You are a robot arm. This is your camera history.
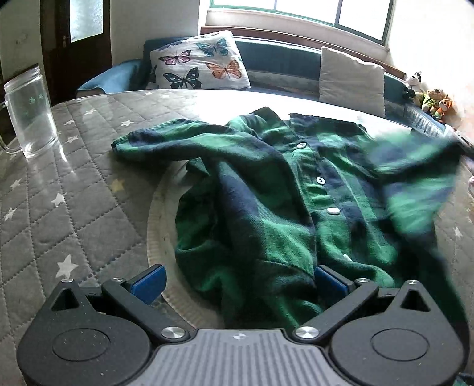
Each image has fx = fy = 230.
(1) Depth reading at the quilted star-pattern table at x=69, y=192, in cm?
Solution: Approximately 21.5 centimetres
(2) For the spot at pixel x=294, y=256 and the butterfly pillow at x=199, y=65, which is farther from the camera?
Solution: The butterfly pillow at x=199, y=65
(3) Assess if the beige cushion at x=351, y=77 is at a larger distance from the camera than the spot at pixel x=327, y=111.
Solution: Yes
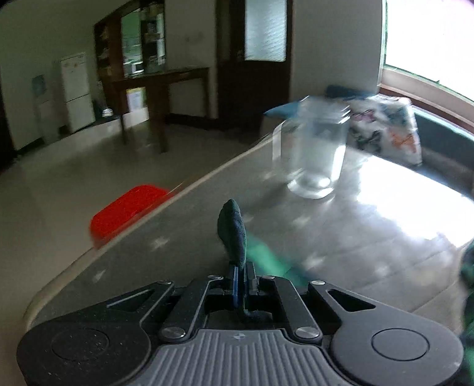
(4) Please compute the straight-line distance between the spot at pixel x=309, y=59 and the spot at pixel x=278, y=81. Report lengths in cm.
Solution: Approximately 48.4 centimetres
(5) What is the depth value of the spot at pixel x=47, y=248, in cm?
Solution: Approximately 116.2 centimetres
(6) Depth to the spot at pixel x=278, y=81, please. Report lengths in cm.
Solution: Approximately 210.6 centimetres
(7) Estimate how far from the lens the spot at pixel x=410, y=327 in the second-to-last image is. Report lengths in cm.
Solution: Approximately 4.8 centimetres
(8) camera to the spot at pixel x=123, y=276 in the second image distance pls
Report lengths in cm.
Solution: Approximately 22.6 centimetres
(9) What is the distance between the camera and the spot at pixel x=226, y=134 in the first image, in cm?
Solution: Approximately 22.8 centimetres
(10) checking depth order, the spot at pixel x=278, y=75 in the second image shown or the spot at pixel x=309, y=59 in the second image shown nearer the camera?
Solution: The spot at pixel x=309, y=59 in the second image shown
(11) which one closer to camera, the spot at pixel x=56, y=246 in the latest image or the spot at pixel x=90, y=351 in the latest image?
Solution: The spot at pixel x=90, y=351 in the latest image
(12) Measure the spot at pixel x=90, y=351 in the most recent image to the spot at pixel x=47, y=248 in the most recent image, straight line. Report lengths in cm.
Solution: Approximately 172.8 centimetres
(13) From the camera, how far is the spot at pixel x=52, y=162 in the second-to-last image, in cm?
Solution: Approximately 25.6 centimetres
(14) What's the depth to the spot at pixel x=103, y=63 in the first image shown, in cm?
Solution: Approximately 163.5 centimetres
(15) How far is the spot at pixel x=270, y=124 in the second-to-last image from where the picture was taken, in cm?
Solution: Approximately 34.5 centimetres
